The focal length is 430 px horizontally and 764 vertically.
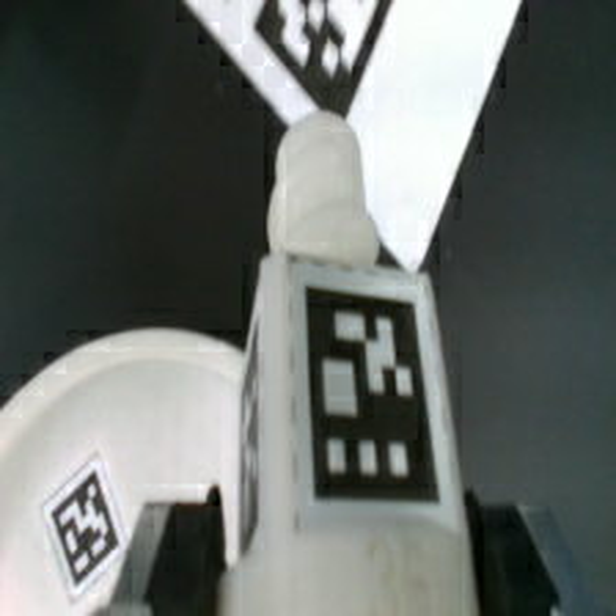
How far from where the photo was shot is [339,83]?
19.8cm

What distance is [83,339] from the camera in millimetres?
185

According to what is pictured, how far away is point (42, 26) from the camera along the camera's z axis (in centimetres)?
18.6

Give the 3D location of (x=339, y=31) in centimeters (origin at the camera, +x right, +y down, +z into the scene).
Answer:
(1.2, -7.0, 19.9)

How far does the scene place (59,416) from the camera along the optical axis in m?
0.180

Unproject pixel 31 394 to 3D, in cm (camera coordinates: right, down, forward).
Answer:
(-11.3, 2.1, 17.5)

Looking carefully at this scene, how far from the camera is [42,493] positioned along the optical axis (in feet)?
0.586

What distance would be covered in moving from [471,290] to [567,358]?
0.051 meters

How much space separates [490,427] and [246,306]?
0.383ft

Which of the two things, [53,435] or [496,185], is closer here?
[53,435]

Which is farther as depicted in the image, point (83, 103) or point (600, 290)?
point (600, 290)

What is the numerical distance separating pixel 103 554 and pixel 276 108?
130mm

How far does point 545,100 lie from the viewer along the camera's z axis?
0.209 m

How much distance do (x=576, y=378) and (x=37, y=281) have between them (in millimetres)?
243

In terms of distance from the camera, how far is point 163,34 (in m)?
0.191

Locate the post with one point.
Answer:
(336, 303)

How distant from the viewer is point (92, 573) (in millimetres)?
181
